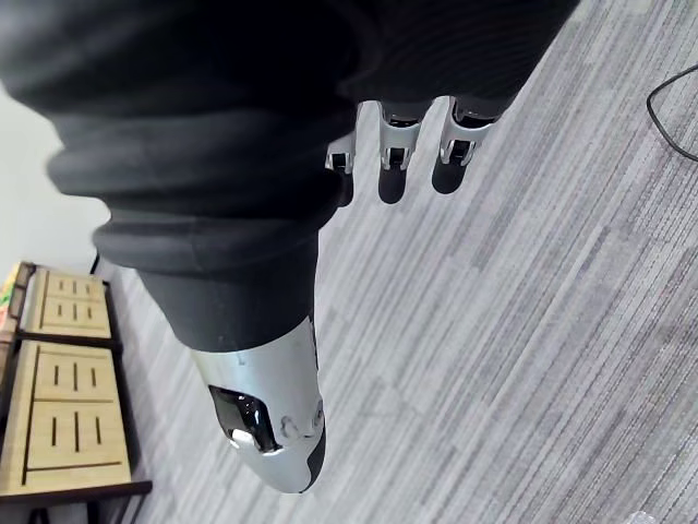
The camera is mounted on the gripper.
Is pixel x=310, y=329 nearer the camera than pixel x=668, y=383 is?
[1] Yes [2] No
1
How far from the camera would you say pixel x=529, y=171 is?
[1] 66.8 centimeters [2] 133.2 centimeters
1
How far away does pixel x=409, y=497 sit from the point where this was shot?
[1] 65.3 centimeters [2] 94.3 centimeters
1
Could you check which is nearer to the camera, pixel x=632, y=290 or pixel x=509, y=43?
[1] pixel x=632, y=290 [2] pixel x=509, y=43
2
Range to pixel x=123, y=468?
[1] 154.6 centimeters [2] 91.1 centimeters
1
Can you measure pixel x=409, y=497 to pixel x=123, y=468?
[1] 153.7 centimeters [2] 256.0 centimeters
1
